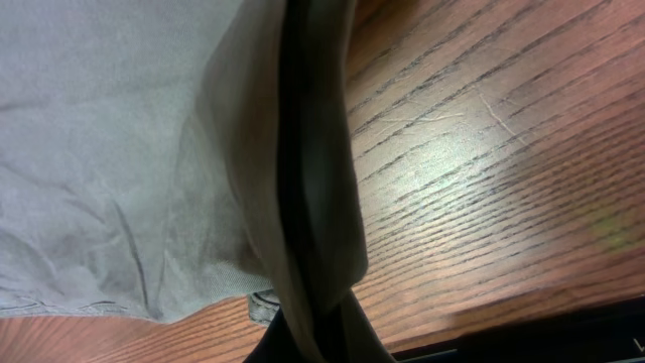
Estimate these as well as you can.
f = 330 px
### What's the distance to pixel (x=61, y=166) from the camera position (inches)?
roughly 6.7 in

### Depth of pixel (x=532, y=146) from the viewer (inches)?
roughly 4.9 in

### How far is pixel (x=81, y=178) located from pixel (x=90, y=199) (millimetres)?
roughly 13 mm

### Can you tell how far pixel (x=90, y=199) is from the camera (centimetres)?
roughly 17.9 cm

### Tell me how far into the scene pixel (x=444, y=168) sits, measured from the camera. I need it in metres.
roughly 0.135 m

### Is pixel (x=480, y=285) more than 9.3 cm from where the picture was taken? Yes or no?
yes

